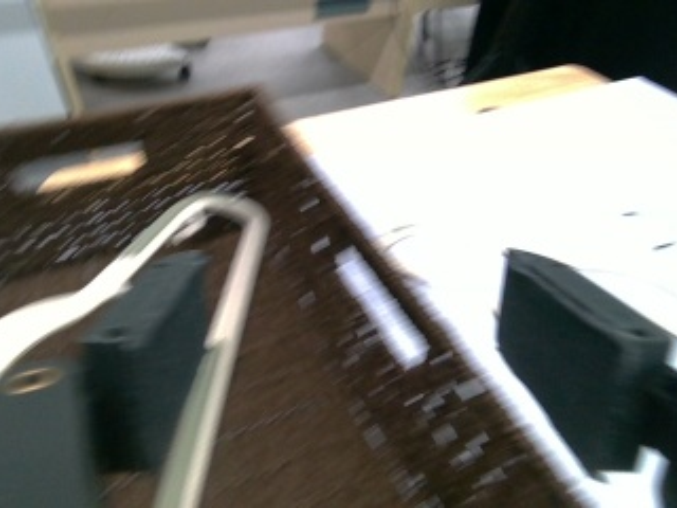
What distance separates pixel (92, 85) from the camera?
67.3 inches
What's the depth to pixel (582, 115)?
23.6 inches
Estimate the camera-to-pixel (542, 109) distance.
23.7 inches
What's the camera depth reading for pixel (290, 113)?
67.2 inches
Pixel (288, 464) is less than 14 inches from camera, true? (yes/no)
yes
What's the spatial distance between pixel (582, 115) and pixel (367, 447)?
20.7 inches
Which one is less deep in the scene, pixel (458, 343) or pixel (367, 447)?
pixel (458, 343)
